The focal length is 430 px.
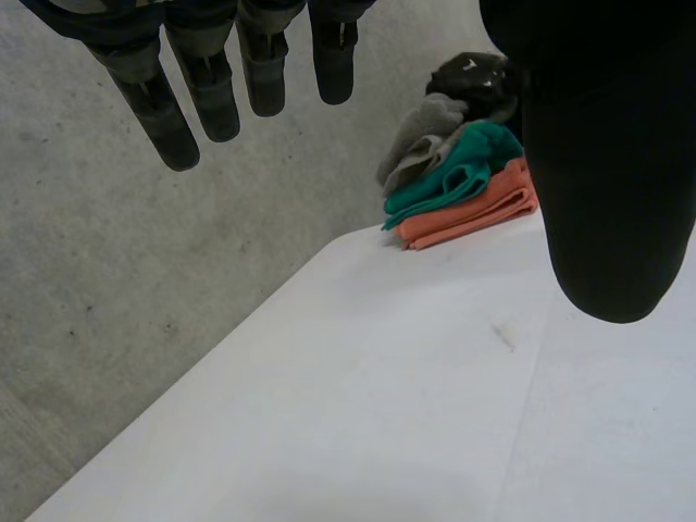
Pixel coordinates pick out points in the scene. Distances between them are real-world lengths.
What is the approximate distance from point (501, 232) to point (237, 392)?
40.2 centimetres

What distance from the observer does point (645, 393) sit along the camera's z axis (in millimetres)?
268

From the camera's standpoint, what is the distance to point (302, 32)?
103.5 cm

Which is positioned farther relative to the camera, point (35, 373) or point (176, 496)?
point (35, 373)

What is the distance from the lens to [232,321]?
0.76 m

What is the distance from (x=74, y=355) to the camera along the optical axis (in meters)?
0.57

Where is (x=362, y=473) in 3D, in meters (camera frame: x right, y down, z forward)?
(0.010, 0.156, 0.317)

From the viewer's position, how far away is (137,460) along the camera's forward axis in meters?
0.50

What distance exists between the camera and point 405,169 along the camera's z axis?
25.49 inches

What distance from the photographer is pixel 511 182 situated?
1.888 feet

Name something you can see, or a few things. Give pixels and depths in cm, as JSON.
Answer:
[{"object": "folded orange cloth", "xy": [479, 215], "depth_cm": 61.2}, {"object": "folded teal cloth", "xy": [462, 175], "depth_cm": 60.0}]

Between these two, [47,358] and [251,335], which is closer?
[47,358]

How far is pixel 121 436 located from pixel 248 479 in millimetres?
310

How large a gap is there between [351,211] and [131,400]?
0.65 m

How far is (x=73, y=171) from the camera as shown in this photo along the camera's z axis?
1.982ft

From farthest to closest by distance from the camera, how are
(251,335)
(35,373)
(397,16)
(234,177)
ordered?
(397,16), (234,177), (251,335), (35,373)

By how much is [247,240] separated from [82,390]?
1.201ft

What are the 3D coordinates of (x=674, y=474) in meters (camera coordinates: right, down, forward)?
(0.168, 0.109, 0.219)
